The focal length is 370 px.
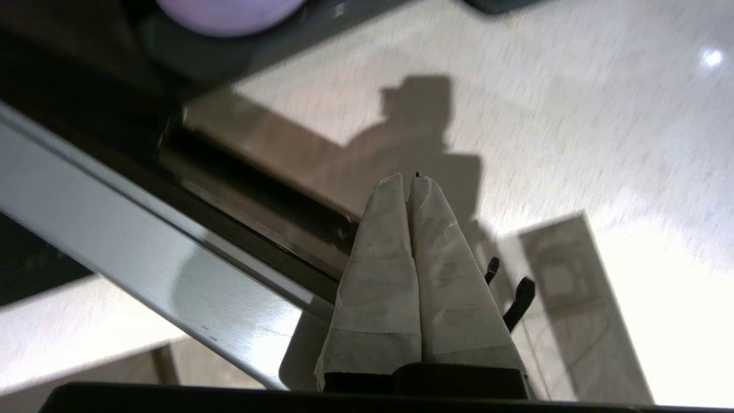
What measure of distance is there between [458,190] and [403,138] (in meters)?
0.07

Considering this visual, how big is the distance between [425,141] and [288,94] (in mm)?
154

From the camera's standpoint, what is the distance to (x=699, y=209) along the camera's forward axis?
315 millimetres

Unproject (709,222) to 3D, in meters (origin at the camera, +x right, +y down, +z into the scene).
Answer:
(0.292, 0.013, 0.314)

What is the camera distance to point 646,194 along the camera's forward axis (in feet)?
1.06

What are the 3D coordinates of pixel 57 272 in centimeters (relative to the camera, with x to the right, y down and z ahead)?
(-37.3, 7.8, 44.8)

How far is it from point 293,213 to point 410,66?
190 mm

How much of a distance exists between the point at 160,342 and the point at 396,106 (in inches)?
14.57

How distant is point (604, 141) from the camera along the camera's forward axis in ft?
1.08

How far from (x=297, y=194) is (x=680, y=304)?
0.37m

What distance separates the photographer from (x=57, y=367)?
17.71 inches

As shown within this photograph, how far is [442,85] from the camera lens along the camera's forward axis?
362 mm

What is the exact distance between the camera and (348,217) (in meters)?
0.38

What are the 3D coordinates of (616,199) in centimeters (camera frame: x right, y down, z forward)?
(22.1, -0.7, 32.7)

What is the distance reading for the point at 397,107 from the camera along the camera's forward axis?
372 millimetres

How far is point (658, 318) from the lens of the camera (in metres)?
0.32

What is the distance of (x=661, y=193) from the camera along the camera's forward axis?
0.32 meters
